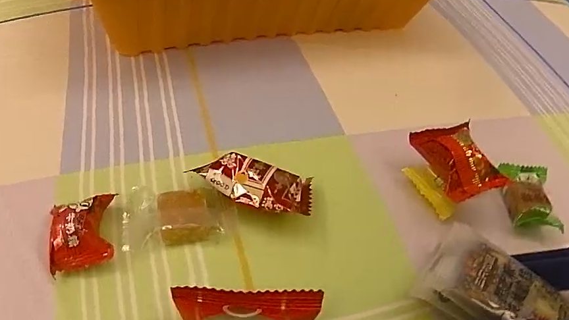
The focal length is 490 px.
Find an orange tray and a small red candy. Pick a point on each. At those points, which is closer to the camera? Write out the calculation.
Orange tray: at (257, 12), depth: about 27.8 cm
Small red candy: at (79, 233), depth: about 18.3 cm
Comparison: 18.3 < 27.8
Closer: small red candy
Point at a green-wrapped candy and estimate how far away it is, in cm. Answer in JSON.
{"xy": [528, 206], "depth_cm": 21.6}
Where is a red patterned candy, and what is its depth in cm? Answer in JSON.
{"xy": [253, 183], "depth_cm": 20.5}
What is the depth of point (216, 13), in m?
0.268
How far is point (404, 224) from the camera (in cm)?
22.0
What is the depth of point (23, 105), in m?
0.254
